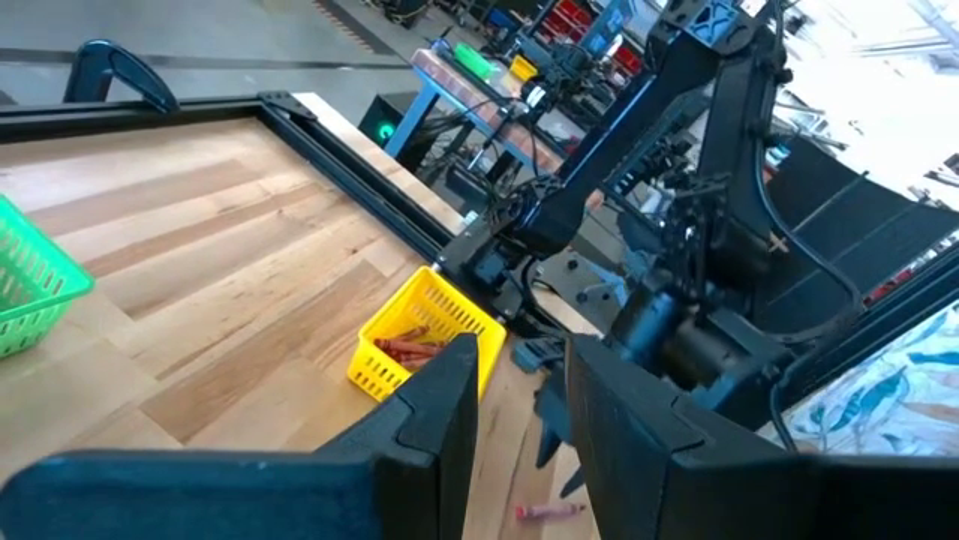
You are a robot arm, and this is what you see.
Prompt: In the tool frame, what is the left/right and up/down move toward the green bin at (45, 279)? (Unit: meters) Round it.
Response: left 0.27 meters / down 0.04 meters

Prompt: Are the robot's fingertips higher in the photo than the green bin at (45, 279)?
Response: no

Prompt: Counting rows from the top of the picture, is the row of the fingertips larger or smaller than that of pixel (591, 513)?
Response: smaller

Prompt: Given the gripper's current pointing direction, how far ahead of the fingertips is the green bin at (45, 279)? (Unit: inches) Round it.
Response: around 7 inches

